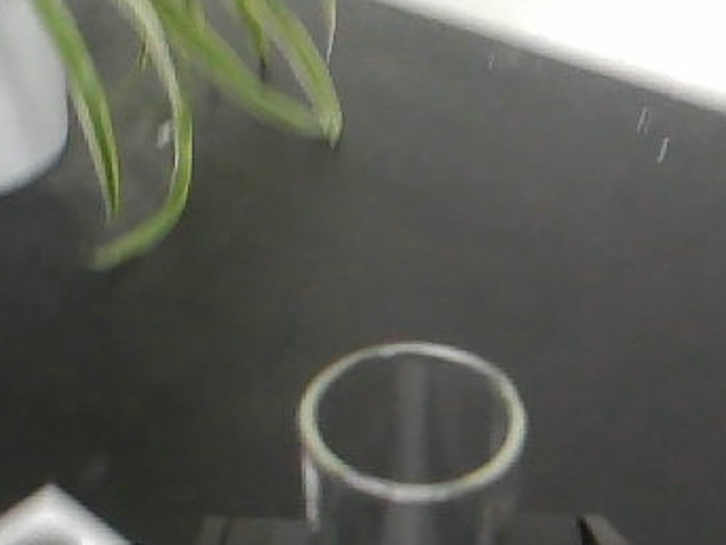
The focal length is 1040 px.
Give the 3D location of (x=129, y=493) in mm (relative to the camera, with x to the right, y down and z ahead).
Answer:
(-97, 92, 437)

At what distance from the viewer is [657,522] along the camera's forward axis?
1.369ft

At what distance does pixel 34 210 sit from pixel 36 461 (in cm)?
21.0

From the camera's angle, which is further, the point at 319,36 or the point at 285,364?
the point at 319,36

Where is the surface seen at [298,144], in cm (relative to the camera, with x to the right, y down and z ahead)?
(-4.1, -8.3, 68.5)

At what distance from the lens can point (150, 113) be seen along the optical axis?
715mm

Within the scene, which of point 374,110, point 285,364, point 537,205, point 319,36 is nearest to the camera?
point 285,364

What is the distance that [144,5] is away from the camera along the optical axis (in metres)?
0.539

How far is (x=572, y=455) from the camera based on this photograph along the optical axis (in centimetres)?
44.9

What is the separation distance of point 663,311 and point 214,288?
0.772 ft

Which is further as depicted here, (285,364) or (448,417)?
(285,364)

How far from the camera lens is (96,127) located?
0.477 meters

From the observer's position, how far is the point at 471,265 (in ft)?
1.878

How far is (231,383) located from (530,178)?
0.834 feet

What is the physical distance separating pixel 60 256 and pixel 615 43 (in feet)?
1.421

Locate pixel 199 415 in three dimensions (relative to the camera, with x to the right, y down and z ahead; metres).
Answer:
(-0.074, 0.065, 0.475)

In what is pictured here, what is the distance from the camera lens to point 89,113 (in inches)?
18.67

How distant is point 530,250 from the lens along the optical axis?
0.584 meters

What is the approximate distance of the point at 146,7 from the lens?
21.25 inches

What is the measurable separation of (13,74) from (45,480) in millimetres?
243

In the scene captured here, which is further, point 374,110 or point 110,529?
point 374,110

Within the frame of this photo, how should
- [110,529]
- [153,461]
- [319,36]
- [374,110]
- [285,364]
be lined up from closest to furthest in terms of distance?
[110,529] → [153,461] → [285,364] → [374,110] → [319,36]

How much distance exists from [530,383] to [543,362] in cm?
1.8
